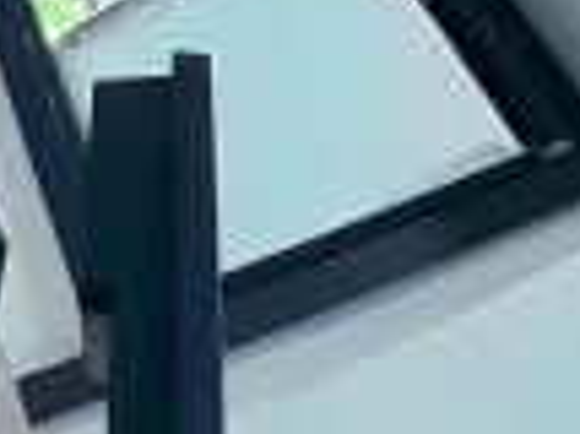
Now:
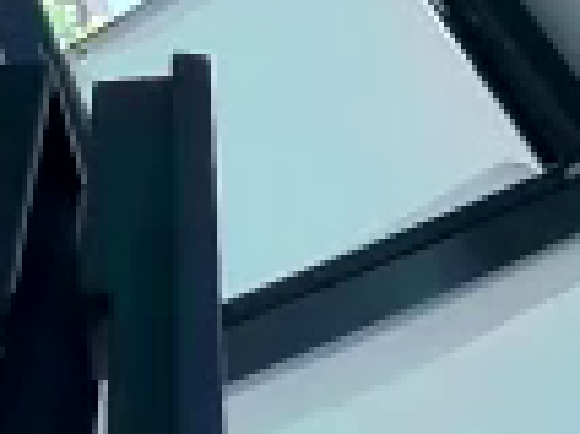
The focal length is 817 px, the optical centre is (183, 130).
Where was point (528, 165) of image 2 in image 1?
[507, 146]
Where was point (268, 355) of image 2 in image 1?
[244, 333]
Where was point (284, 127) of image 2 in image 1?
[270, 115]
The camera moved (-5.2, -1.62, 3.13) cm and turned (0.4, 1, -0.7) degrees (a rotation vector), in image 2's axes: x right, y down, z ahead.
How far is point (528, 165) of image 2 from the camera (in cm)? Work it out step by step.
Match in image 1: (507, 146)
Lens distortion: too large to triangulate
Depth ≈ 139.8 cm
